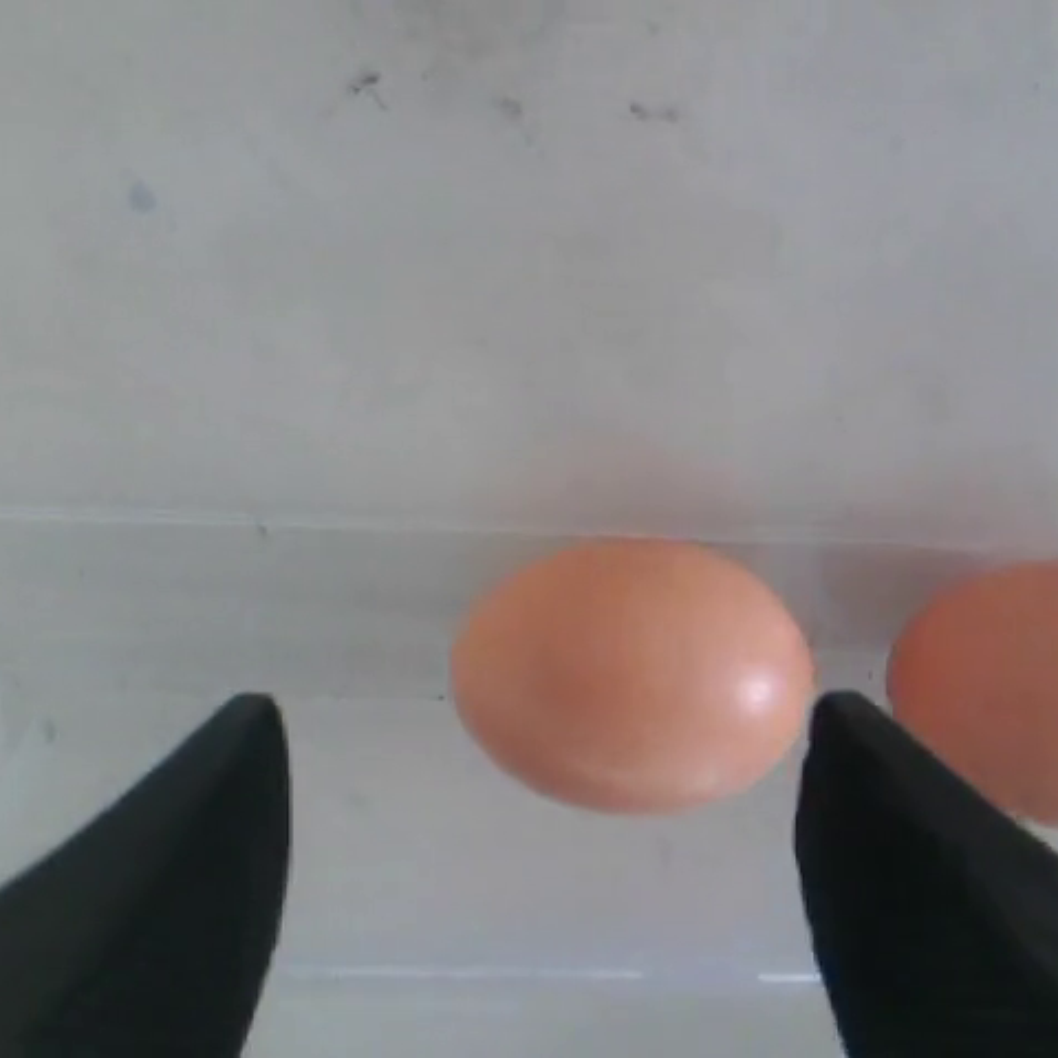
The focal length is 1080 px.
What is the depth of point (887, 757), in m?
0.102
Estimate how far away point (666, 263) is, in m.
0.179
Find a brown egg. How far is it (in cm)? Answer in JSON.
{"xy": [633, 673], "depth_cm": 16.8}
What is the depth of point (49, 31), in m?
0.163
